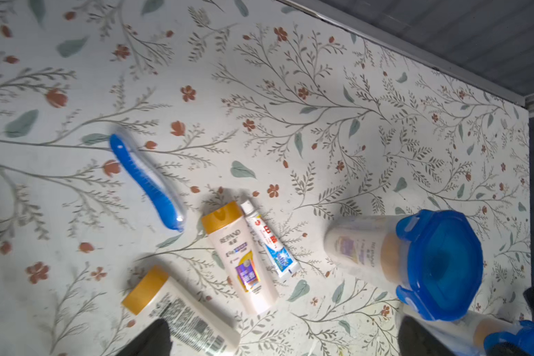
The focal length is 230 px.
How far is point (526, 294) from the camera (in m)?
0.166
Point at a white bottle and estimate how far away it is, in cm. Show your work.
Location: (225, 225)
Endpoints: (218, 209), (264, 311)
Size in the image = sqrt((264 - 218)^2 + (311 - 209)^2) = 112 px
Real size ≈ 11.8 cm
Depth = focal length * real size / size in the image = 230 * 11.8 / 112 = 24.2 cm
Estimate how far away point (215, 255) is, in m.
0.266
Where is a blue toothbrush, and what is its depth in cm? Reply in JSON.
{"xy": [160, 193], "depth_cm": 23.4}
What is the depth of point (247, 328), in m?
0.275
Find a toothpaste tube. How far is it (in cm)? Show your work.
Location: (285, 265)
Endpoints: (245, 215), (292, 274)
Size in the image = sqrt((292 - 245)^2 + (274 - 215)^2) = 75 px
Real size ≈ 9.3 cm
Depth = focal length * real size / size in the image = 230 * 9.3 / 75 = 28.5 cm
